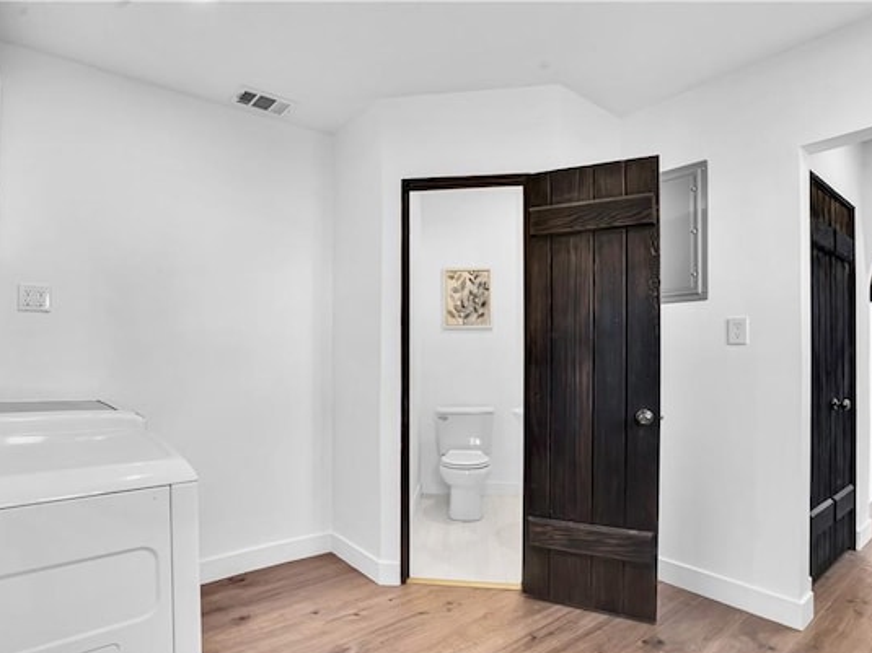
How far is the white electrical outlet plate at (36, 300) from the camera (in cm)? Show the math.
Edges: (16, 299), (51, 299)
Real size ~ 14.7 cm
Apparent size = 51 - 16 = 35 px
Focal length ~ 540 px
Distance from the camera = focal length * real size / apparent size = 540 * 14.7 / 35 = 226.8 cm
